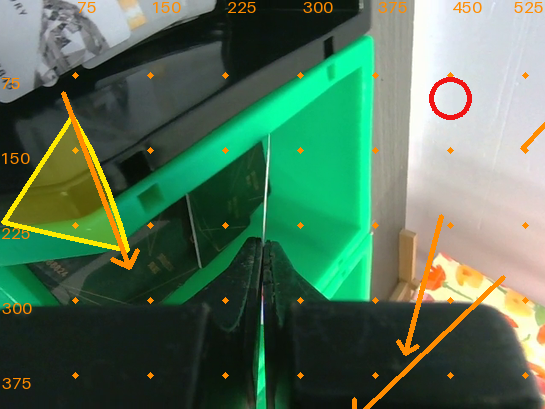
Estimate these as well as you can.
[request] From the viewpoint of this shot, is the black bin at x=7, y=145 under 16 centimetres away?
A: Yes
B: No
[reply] A
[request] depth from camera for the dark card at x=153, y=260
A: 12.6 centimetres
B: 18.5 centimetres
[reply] B
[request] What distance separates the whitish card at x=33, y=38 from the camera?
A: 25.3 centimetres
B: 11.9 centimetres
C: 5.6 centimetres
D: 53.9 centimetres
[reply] B
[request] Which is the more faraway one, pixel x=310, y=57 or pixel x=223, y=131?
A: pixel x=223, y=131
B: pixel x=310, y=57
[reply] B
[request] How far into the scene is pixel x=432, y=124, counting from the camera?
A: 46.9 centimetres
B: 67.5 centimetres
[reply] A
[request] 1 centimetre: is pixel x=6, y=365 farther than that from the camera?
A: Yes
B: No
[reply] A
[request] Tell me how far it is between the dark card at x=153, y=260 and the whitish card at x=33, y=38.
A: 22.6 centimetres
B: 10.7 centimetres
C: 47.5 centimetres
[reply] B
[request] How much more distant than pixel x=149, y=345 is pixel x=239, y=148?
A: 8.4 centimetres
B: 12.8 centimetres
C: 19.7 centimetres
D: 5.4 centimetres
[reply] A
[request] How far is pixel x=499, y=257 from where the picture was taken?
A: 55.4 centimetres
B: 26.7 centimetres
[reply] A
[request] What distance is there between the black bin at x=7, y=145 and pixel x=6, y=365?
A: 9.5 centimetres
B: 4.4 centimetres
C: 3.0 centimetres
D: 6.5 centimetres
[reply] A
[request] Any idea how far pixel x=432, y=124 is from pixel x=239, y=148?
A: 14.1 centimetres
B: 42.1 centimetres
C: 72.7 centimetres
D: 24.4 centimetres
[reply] B
